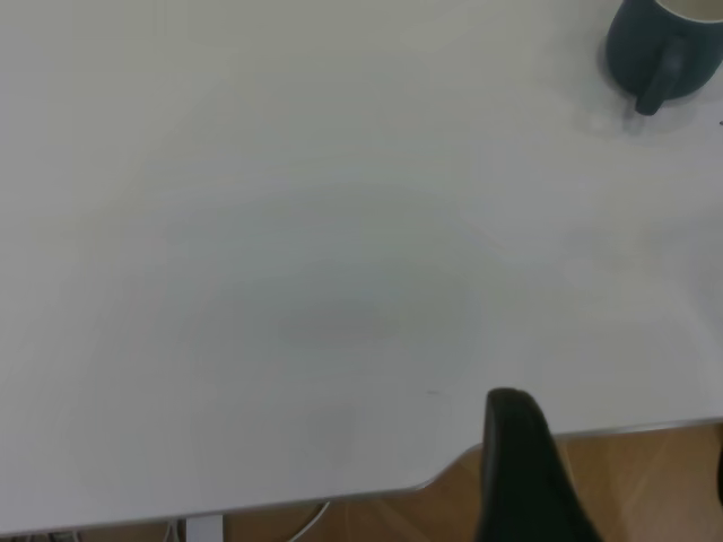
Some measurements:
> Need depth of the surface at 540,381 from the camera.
44.8 cm
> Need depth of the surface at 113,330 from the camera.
44.3 cm
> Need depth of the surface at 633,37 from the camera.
48.2 cm
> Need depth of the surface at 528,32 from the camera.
56.6 cm
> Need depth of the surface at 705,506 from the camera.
134.6 cm
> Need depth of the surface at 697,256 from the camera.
49.2 cm
